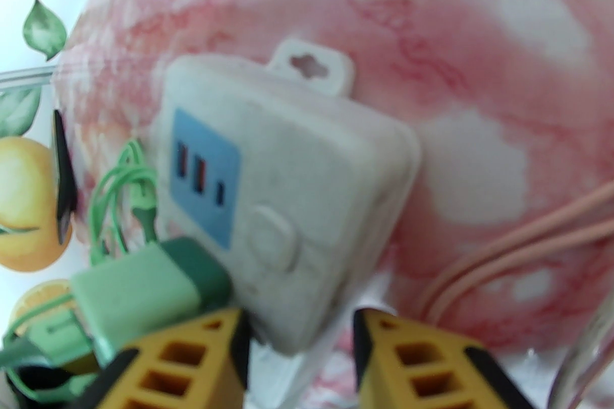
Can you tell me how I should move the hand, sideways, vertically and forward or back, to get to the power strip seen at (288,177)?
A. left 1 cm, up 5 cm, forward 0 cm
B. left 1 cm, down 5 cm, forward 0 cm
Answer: A
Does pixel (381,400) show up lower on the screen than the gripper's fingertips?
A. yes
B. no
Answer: A
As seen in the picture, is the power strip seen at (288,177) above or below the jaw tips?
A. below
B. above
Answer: B
